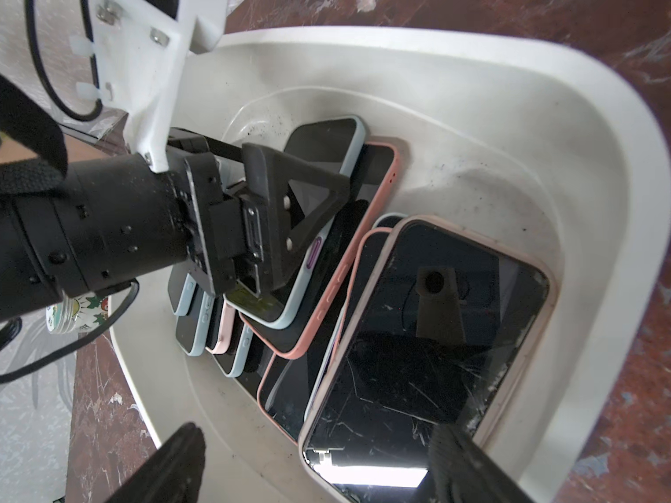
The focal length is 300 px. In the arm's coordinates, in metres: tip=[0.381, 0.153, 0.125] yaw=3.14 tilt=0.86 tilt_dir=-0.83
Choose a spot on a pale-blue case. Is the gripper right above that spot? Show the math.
Pale-blue case: pixel (325, 137)
Spot straight below the gripper: (410, 386)
Offset right in the picture ≈ -0.059 m
Offset up in the picture ≈ 0.153 m
Picture right, in the arm's axes = (cos(yaw), sin(yaw)) = (cos(3.14), sin(3.14)) = (-1.000, 0.002)
Picture up, in the arm's axes = (-sin(yaw), cos(yaw)) = (-0.002, -1.000)
Move = offset right · picture right + offset up · picture up = -0.059 · (-1.000, 0.002) + 0.153 · (-0.002, -1.000) = (0.059, -0.153) m
Target = tip + move = (0.381, 0.153) + (0.059, -0.153) = (0.440, 0.000) m
Length of the move = √(0.059² + (-0.153)²) = 0.164 m
Lined up (within 0.02 m)? 0.164 ≥ 0.02, so no
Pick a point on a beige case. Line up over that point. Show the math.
Beige case: pixel (429, 343)
Spot straight below the gripper: (410, 386)
Offset right in the picture ≈ 0.010 m
Offset up in the picture ≈ 0.021 m
Picture right, in the arm's axes = (cos(yaw), sin(yaw)) = (cos(3.14), sin(3.14)) = (-1.000, 0.002)
Picture up, in the arm's axes = (-sin(yaw), cos(yaw)) = (-0.002, -1.000)
Move = offset right · picture right + offset up · picture up = 0.010 · (-1.000, 0.002) + 0.021 · (-0.002, -1.000) = (-0.010, -0.021) m
Target = tip + move = (0.381, 0.153) + (-0.010, -0.021) = (0.371, 0.132) m
Length of the move = √((-0.010)² + (-0.021)²) = 0.023 m
Lined up before moving (within 0.02 m)? 0.023 ≥ 0.02, so no
